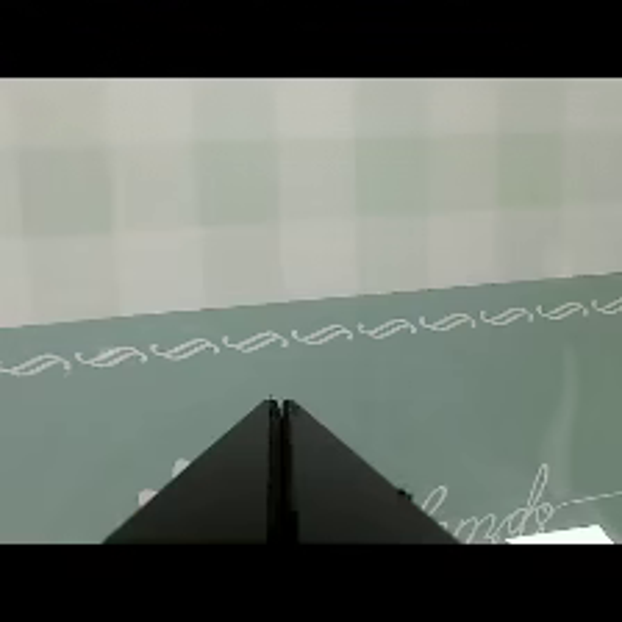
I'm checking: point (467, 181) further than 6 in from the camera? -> Yes.
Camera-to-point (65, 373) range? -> 12.2 in.
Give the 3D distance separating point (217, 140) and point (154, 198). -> 1.6 in.
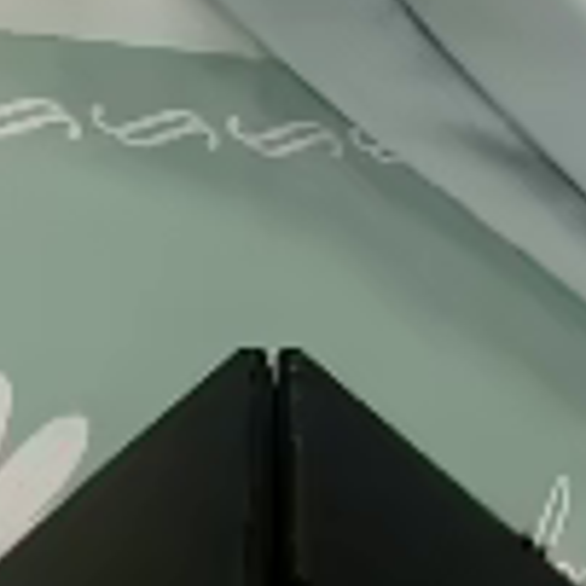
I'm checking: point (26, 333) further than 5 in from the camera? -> Yes.
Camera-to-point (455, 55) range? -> 14.3 in.
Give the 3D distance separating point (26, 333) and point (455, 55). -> 5.3 in.
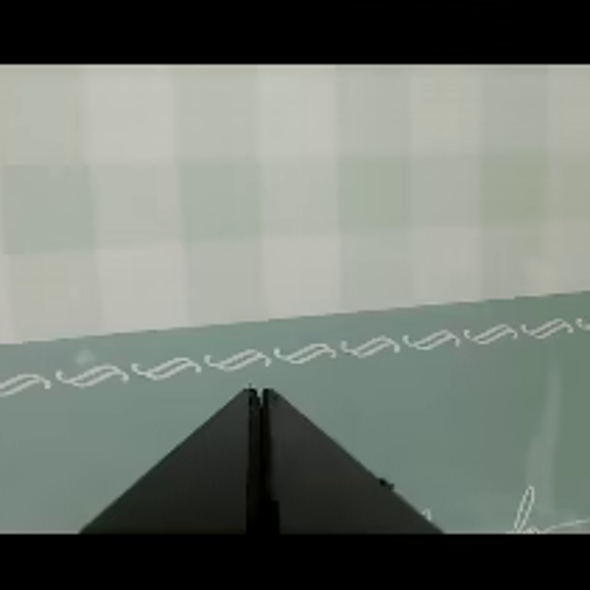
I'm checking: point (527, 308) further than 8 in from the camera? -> Yes.
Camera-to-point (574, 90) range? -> 14.3 in.
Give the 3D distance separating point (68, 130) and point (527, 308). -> 9.9 in.
